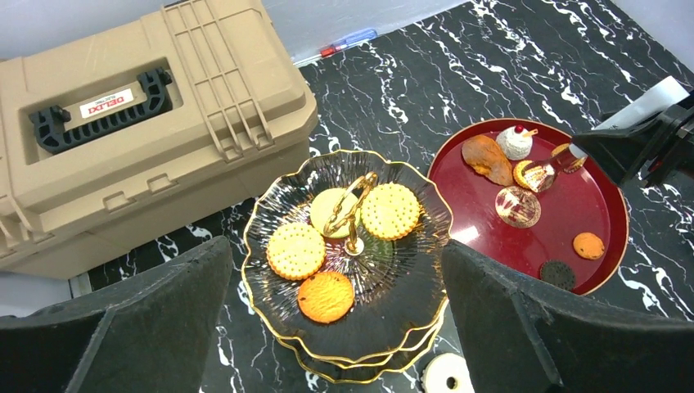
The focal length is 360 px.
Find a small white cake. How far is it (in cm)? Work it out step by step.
Location: (514, 142)
Edges: (507, 128), (526, 156)
Size in the image = √((526 − 507)² + (156 − 128)²) = 34 px
True size ≈ 5.5 cm
Distance = focal length × true size / size in the image = 360 × 5.5 / 34 = 58.2 cm
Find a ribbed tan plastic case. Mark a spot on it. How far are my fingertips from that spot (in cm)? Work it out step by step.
Where the fingertips would meet: pixel (334, 242), depth ≈ 14.9 cm
Ribbed tan plastic case: pixel (97, 196), depth ≈ 37.5 cm
Ahead = object depth − fingertip depth = 37.5 − 14.9 = 22.6 cm
Right of the fingertips ≈ -25.7 cm
Down from the fingertips ≈ -2.1 cm
Straight-line distance = √(ahead² + right² + down²) = √(22.6² + (-25.7)² + (-2.1)²) = 34.3 cm
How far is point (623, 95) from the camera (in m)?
0.638
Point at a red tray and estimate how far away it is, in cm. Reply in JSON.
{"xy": [584, 206], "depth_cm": 55.5}
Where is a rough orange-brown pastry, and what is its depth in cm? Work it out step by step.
Location: (483, 153)
Edges: (468, 139), (513, 184)
Size in the image = √((513 − 468)² + (184 − 139)²) = 64 px
True size ≈ 10.1 cm
Distance = focal length × true size / size in the image = 360 × 10.1 / 64 = 56.8 cm
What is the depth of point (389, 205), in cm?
29.6
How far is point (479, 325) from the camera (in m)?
0.109
